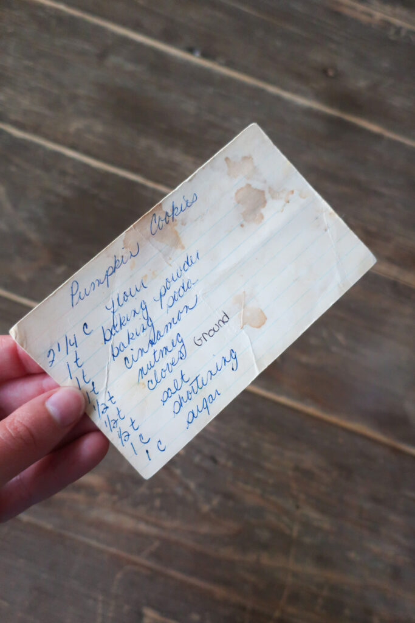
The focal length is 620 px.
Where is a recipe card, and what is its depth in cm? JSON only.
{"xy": [194, 299], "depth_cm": 24.7}
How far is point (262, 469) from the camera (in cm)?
35.2
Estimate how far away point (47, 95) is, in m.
0.355
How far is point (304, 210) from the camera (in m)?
0.249
